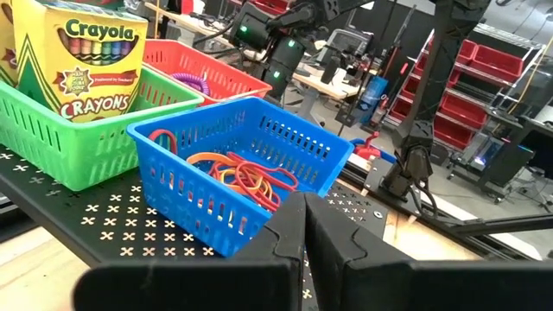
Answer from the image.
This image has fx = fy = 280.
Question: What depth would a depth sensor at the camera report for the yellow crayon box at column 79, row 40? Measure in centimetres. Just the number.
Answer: 17.4

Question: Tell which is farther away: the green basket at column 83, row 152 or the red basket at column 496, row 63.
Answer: red basket

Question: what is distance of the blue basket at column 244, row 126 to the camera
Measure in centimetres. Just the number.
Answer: 27.9

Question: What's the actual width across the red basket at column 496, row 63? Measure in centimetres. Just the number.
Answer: 29.0

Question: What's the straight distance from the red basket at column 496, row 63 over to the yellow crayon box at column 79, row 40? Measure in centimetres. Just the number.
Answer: 450.9

